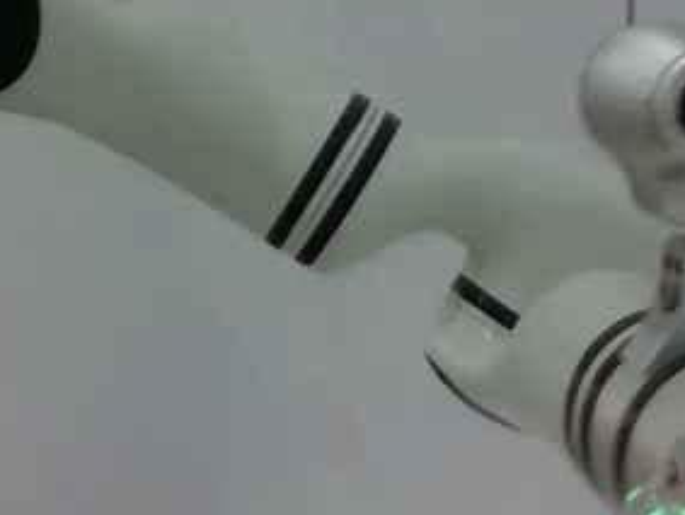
> distance camera pixel <61, 110>
Answer in a sentence.
The z-distance from the camera to pixel <61, 110> is 446 mm.
> Please report the distance between the lens and pixel <330, 291>. Answer in a sentence.
Pixel <330, 291> sits 752 mm from the camera.
> how far is pixel <369, 143> from pixel <463, 436> in real life
Answer in a sentence.
As the crow flies, pixel <463, 436> to pixel <369, 143> is 332 mm.
> Range to pixel <577, 206>? Answer in a sentence.
Pixel <577, 206> is at a depth of 475 mm.
> Has pixel <386, 199> got more than 200 mm of space between it and the camera? Answer yes or no.
Yes
> Pixel <119, 10> and pixel <463, 436>: how much farther off is the second one? Answer in a sentence.
Behind pixel <119, 10>, at a greater camera distance, sits pixel <463, 436>, by 323 mm.
